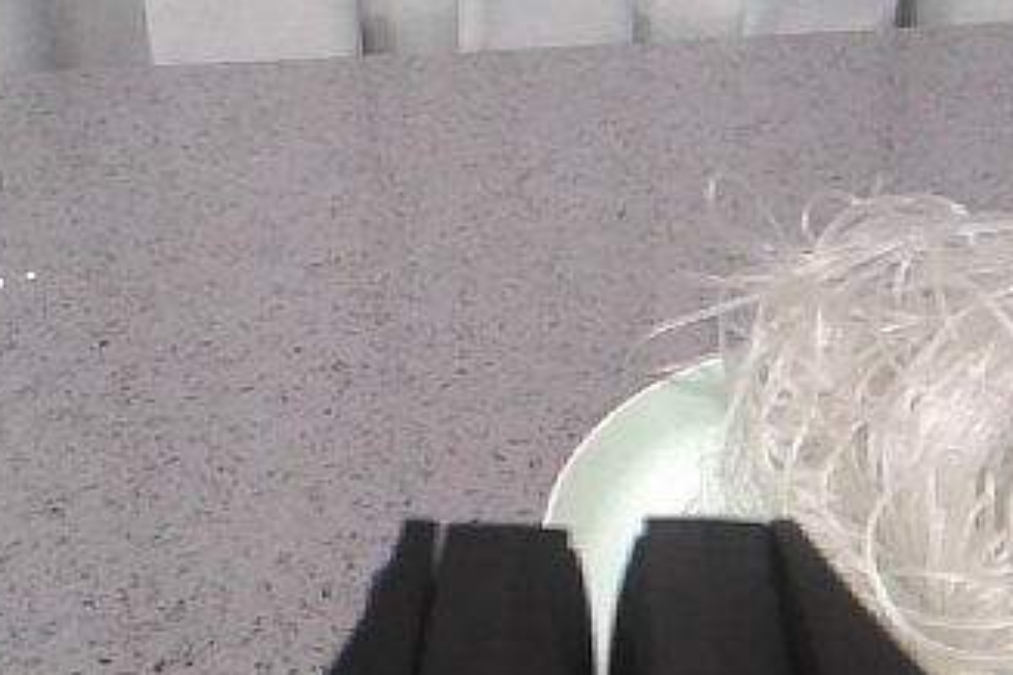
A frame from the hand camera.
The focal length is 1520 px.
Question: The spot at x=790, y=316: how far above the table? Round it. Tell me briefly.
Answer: Its height is 7 cm.

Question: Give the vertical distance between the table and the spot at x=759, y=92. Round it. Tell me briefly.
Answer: It's 0 cm up.

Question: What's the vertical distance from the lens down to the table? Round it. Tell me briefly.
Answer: The camera is at 28 cm.

